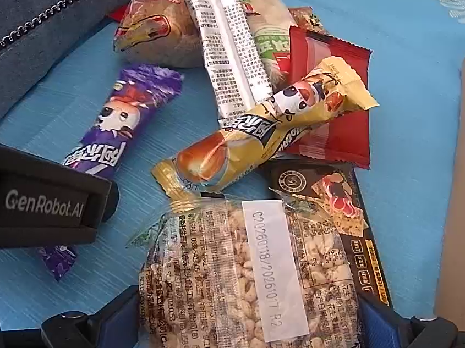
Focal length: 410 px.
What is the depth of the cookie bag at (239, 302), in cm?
12.8
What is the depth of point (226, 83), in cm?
21.4
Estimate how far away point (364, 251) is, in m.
0.178
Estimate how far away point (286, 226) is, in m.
0.128
